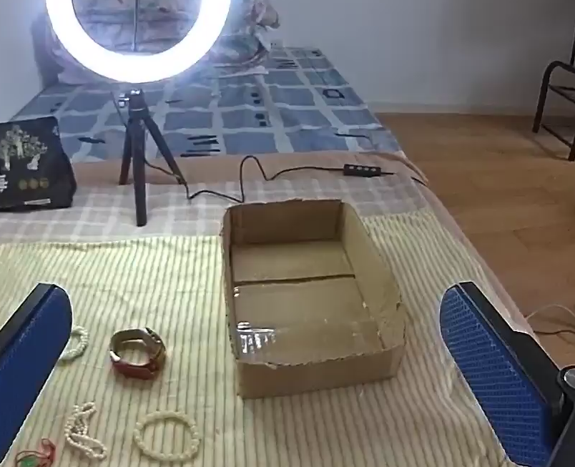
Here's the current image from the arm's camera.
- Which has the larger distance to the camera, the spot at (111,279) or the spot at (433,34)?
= spot at (433,34)
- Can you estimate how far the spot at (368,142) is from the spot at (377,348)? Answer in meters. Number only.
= 0.594
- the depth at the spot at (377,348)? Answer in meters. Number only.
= 0.461
